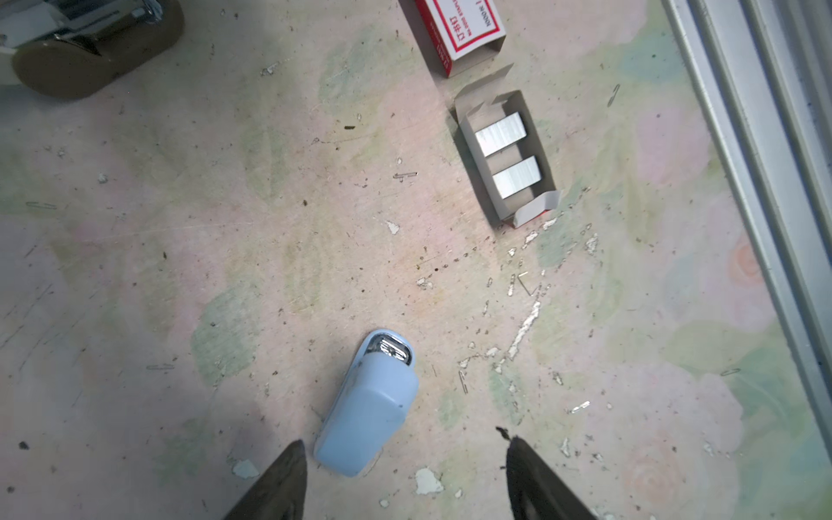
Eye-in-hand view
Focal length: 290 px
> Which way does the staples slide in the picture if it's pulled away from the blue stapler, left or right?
right
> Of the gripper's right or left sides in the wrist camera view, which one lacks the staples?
left
